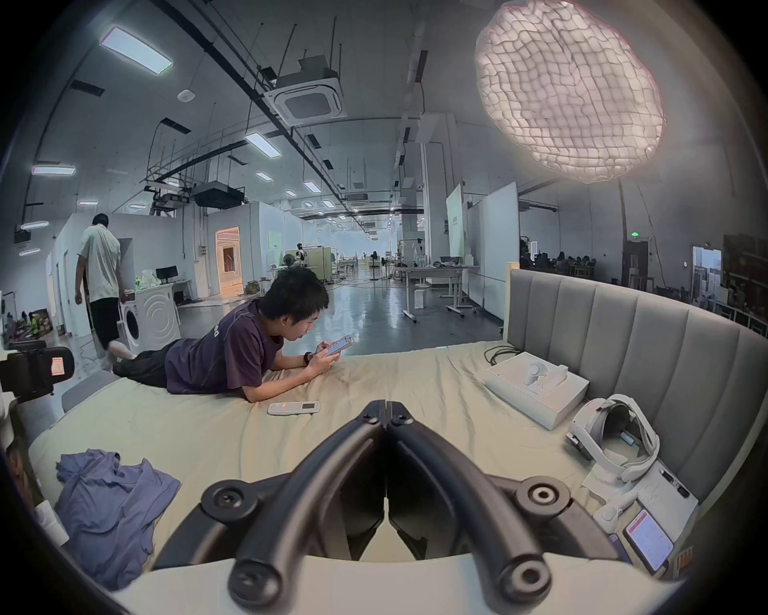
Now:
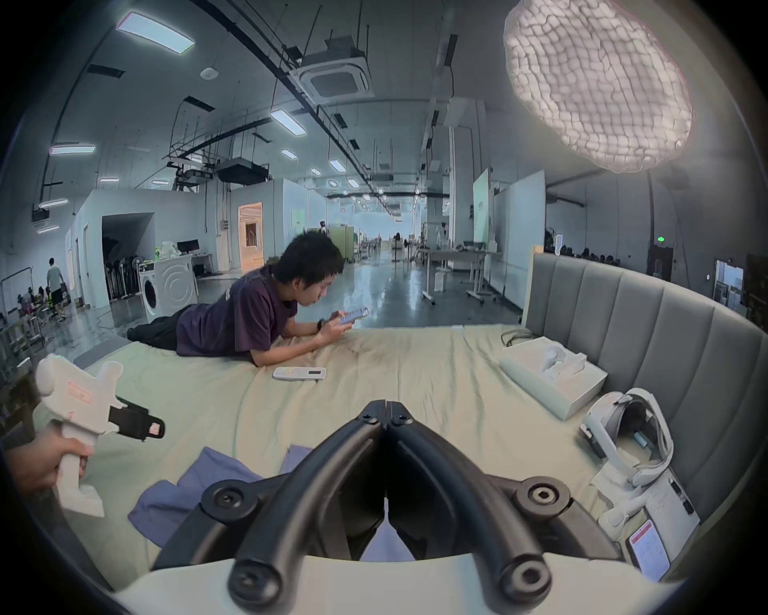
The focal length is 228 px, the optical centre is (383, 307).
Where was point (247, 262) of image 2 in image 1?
[226, 287]
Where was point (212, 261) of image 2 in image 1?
[191, 288]
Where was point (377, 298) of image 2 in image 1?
[358, 319]
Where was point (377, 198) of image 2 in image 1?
[352, 218]
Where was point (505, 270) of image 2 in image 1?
[483, 282]
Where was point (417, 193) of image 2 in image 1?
[391, 211]
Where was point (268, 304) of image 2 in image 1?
[258, 341]
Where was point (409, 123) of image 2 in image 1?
[382, 142]
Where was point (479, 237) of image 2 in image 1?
[455, 252]
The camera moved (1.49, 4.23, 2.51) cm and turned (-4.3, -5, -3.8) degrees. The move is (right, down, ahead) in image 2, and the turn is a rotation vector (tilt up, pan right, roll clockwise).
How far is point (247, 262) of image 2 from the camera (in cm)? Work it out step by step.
Match in image 1: (226, 287)
Lens distortion: too large to triangulate
Depth ≈ 664.8 cm
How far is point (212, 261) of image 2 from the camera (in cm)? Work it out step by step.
Match in image 1: (191, 288)
Lens distortion: too large to triangulate
Depth ≈ 585.7 cm
